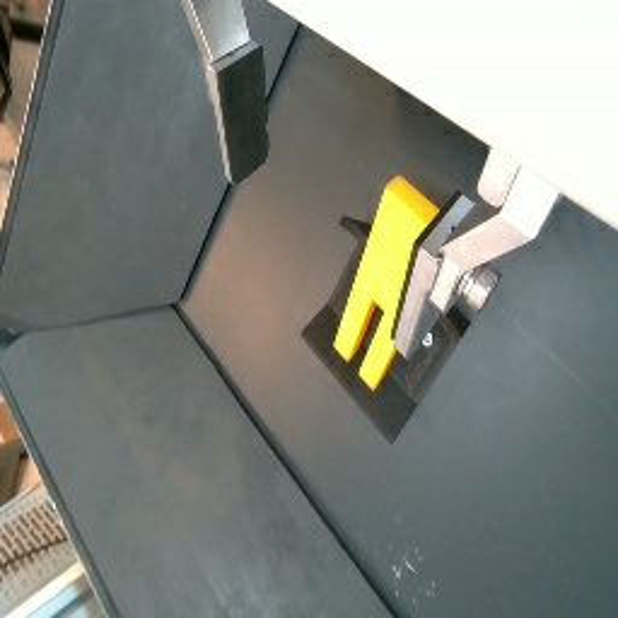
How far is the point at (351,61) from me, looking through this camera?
roughly 38.0 cm

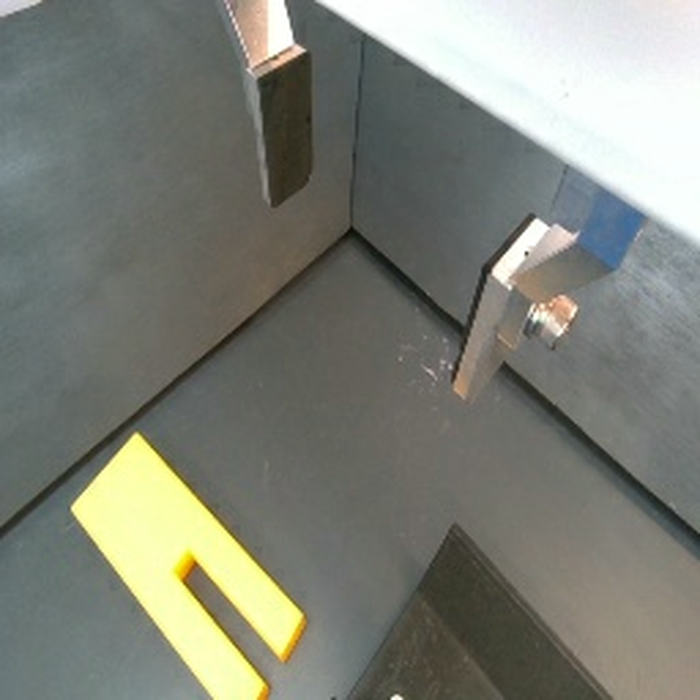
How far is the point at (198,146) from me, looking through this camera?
roughly 33.1 cm

